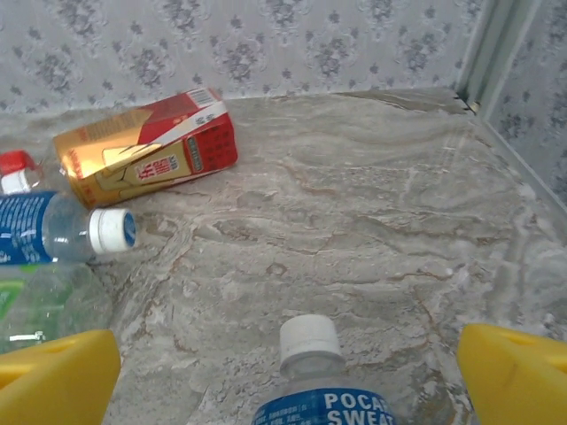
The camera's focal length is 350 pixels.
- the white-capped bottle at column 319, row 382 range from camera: 14.2cm
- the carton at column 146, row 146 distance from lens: 27.3cm
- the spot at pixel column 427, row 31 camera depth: 42.4cm
